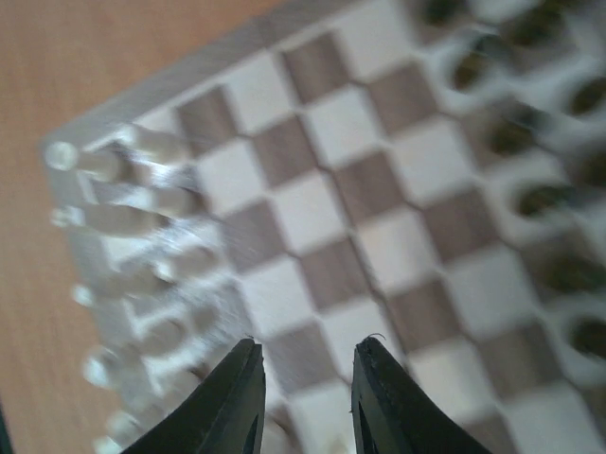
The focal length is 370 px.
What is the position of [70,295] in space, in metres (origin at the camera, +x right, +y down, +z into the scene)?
(-0.143, 0.042, 0.225)

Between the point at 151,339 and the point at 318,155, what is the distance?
113 millimetres

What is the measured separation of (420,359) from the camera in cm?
16.1

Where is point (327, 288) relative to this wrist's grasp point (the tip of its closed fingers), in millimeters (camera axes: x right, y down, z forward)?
(10, -6, 74)

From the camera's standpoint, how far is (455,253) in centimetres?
15.9

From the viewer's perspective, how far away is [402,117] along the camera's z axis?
0.542 ft

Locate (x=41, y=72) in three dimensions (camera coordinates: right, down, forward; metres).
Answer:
(-0.167, -0.098, 0.233)

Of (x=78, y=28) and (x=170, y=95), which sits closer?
(x=170, y=95)

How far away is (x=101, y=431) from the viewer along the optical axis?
219 mm

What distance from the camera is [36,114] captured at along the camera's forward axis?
9.18 inches

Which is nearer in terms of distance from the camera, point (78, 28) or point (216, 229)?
point (216, 229)

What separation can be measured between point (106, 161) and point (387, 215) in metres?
0.139

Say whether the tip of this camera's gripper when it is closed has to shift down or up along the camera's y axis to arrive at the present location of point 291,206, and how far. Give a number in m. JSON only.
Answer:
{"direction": "up", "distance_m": 0.043}

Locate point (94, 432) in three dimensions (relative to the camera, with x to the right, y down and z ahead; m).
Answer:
(-0.126, 0.124, 0.220)

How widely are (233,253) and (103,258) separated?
73 mm

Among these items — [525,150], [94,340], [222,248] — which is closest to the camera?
[525,150]

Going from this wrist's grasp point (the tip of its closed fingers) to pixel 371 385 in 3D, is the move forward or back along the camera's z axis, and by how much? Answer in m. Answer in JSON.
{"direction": "back", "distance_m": 0.027}

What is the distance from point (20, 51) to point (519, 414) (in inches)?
13.49

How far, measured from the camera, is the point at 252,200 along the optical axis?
177mm

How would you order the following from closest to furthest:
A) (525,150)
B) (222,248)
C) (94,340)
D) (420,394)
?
(420,394) → (525,150) → (222,248) → (94,340)

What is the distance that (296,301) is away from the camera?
0.564 ft

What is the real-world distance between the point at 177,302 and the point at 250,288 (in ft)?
0.128

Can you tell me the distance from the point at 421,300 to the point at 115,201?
0.160 metres

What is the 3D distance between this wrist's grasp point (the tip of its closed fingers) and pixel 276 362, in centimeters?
8.5

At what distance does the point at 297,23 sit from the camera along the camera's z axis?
175 millimetres

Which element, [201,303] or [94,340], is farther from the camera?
[94,340]

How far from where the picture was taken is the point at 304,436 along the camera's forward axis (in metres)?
0.170
